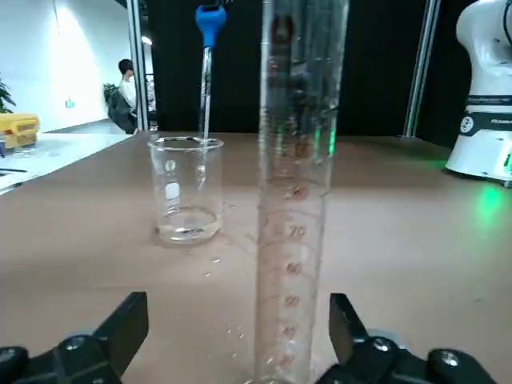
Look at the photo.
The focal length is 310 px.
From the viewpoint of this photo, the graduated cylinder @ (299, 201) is 13 cm away.
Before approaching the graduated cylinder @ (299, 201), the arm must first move 3 cm right and 5 cm up.
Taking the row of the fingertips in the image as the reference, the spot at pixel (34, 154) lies above it.
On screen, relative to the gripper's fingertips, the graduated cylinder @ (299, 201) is higher.
